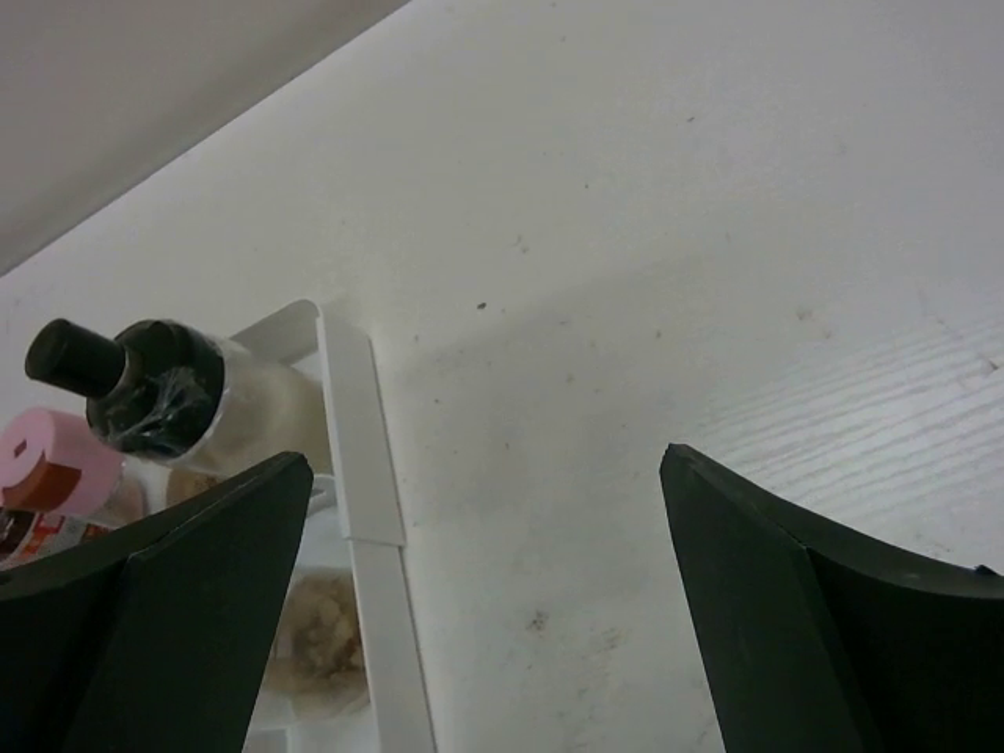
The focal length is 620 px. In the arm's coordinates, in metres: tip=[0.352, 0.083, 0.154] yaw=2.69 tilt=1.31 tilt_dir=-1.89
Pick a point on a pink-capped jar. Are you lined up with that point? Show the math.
Pink-capped jar: at (57, 469)
Where the gripper would land if it went straight down: (634, 540)
Offset right in the picture ≈ -0.224 m
Offset up in the picture ≈ 0.031 m
Picture right, in the arm's axes = (cos(yaw), sin(yaw)) = (cos(2.69), sin(2.69)) = (-0.900, 0.436)
Picture up, in the arm's axes = (-sin(yaw), cos(yaw)) = (-0.436, -0.900)
Move = offset right * picture right + offset up * picture up = -0.224 * (-0.900, 0.436) + 0.031 * (-0.436, -0.900) = (0.188, -0.126) m
Goal = tip + move = (0.352, 0.083) + (0.188, -0.126) = (0.540, -0.043) m
Distance to move = sqrt(0.188^2 + (-0.126)^2) = 0.226 m
Lined up (within 0.02 m)? 0.226 >= 0.02, so no
